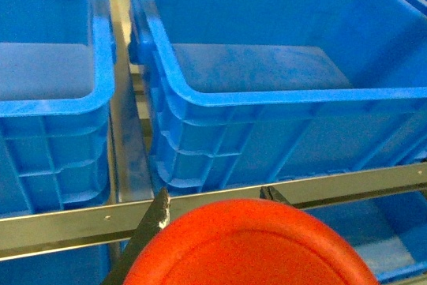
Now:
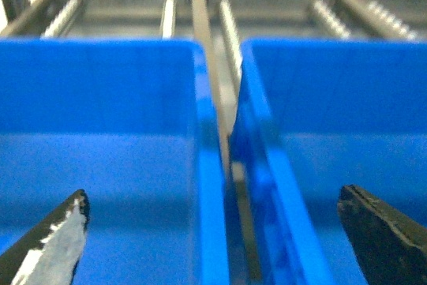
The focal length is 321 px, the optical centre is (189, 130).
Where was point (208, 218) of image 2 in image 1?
[100, 55]
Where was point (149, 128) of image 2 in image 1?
[51, 35]
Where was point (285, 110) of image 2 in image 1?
[174, 20]
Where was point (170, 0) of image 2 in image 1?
out of view
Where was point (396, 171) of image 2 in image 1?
[261, 70]
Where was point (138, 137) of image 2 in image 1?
[40, 45]
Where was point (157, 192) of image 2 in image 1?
[62, 88]
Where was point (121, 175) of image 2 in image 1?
[25, 76]
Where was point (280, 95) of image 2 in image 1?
[169, 4]
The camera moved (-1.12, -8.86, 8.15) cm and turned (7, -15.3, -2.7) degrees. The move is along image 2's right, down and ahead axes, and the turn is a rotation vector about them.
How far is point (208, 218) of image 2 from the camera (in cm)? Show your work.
Same point in image 1: (100, 55)
Lens distortion: small
Corrected for the turn = (100, 55) rotated by (-7, 15.3, 2.7) degrees = (191, 96)
Shift in y = 96 − 218 = -122 px
Pixels from centre = 96 − 130 = -34 px
Depth = (focal length × move down − pixels from centre × move ahead) ÷ shift = (321 × (-8.86) − (-34) × 8.15) ÷ (-122) = (-2844.06 − (-277.1)) ÷ (-122) = -2566.96 ÷ (-122) = 21.0 cm
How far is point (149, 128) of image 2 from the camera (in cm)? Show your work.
Same point in image 1: (51, 35)
Lens distortion: small
Corrected for the turn = (51, 35) rotated by (-7, 15.3, 2.7) degrees = (150, 78)
Shift in y = 78 − 128 = -50 px
Pixels from centre = 78 − 130 = -52 px
Depth = (focal length × move down − pixels from centre × move ahead) ÷ shift = (321 × (-8.86) − (-52) × 8.15) ÷ (-50) = (-2844.06 − (-423.8)) ÷ (-50) = -2420.26 ÷ (-50) = 48.4 cm
